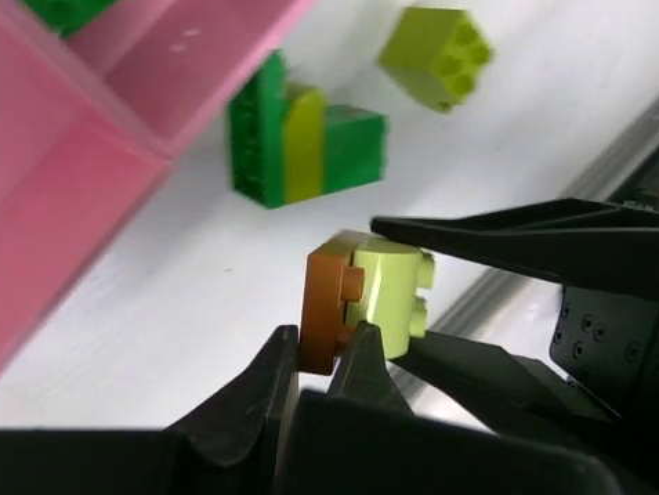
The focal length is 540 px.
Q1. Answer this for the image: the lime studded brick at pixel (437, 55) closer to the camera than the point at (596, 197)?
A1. yes

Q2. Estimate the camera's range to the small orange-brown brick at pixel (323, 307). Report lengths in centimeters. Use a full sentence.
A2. The z-distance from the camera to the small orange-brown brick at pixel (323, 307) is 14 cm.

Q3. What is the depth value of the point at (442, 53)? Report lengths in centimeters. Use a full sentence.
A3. Along the camera's viewing axis, the point at (442, 53) is 26 cm out.

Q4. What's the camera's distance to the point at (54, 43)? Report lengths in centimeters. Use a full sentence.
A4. In camera coordinates, the point at (54, 43) has a depth of 13 cm.

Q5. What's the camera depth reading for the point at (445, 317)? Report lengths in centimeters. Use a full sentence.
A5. The point at (445, 317) has a depth from the camera of 41 cm.

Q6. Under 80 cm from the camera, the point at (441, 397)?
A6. yes

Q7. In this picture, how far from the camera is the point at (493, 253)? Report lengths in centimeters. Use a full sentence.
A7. Measured from the camera, the point at (493, 253) is 16 cm away.

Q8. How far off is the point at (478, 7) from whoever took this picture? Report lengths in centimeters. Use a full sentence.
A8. From the look of it, the point at (478, 7) is 31 cm from the camera.

